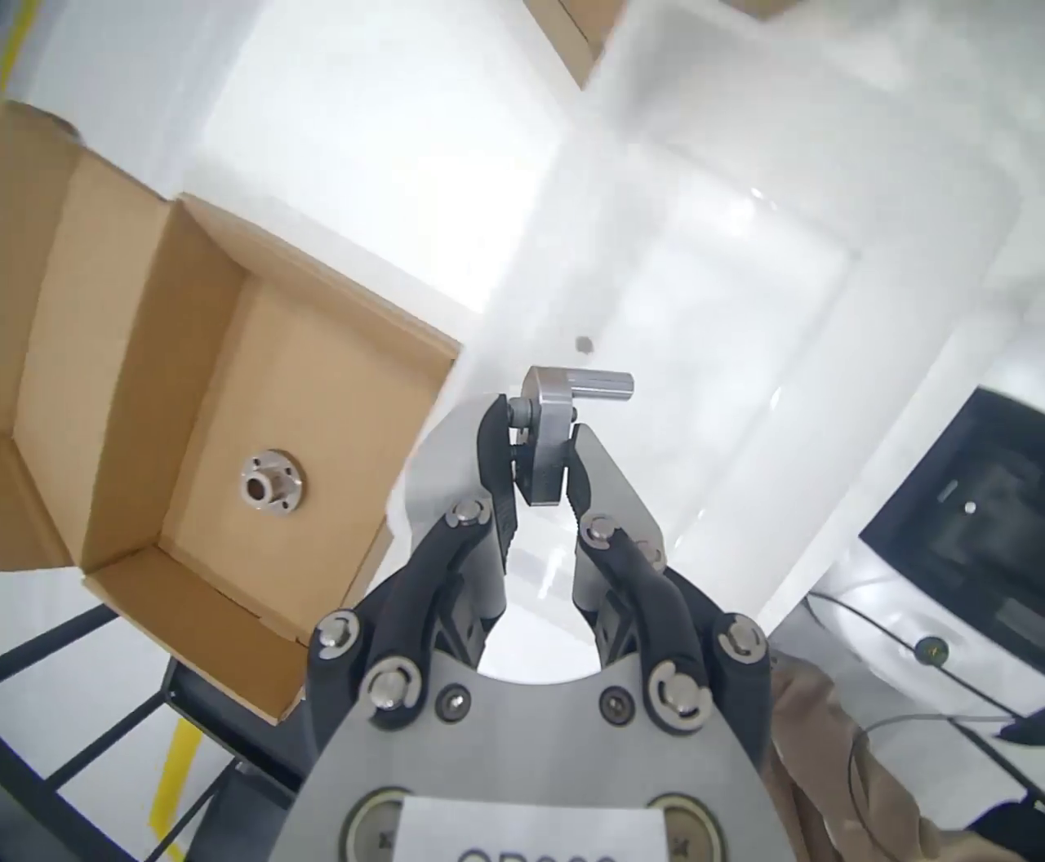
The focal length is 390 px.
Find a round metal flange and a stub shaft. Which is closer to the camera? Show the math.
Round metal flange: pixel (273, 482), depth ≈ 31.1 cm
Stub shaft: pixel (564, 401), depth ≈ 12.6 cm
Depths: 12.6 < 31.1
Closer to the camera: stub shaft
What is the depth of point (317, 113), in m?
0.262
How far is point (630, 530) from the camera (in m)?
0.095
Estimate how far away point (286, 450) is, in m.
0.314
